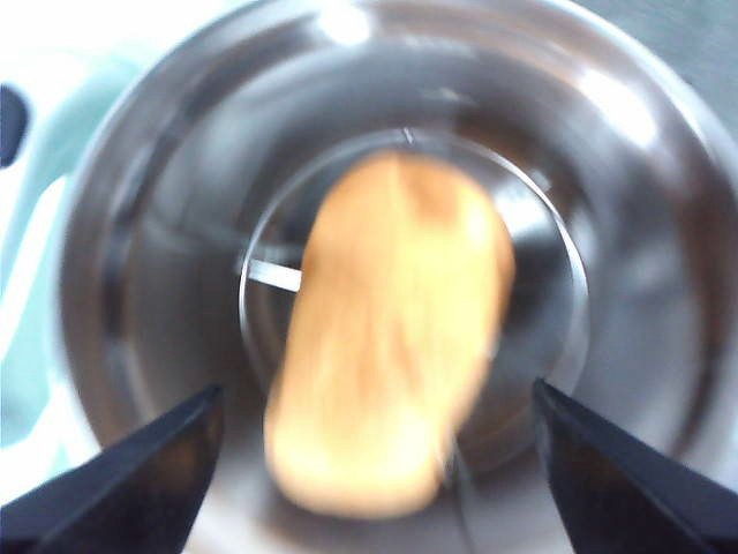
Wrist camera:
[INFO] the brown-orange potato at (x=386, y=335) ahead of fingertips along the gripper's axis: 10 millimetres.
